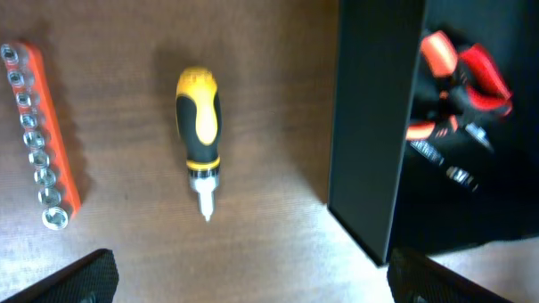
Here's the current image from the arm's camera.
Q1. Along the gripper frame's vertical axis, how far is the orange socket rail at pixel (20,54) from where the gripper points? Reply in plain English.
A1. The up/down offset of the orange socket rail at pixel (20,54) from the tool axis, in the gripper's frame, is 5.4 centimeters up.

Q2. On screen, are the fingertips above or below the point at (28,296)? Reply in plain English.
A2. The fingertips appear above the point at (28,296) in the image.

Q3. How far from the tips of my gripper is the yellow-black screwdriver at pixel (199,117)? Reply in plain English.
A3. From the fingertips, the distance to the yellow-black screwdriver at pixel (199,117) comes to 11.4 centimeters.

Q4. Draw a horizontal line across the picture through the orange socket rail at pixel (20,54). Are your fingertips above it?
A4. No.

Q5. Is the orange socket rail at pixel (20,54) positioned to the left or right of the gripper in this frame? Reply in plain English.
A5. Relative to the end effector, the orange socket rail at pixel (20,54) falls on the left.

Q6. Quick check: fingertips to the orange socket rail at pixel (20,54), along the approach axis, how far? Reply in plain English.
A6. Projected onto the approach axis, the distance from the fingertips to the orange socket rail at pixel (20,54) comes to 10.8 centimeters.

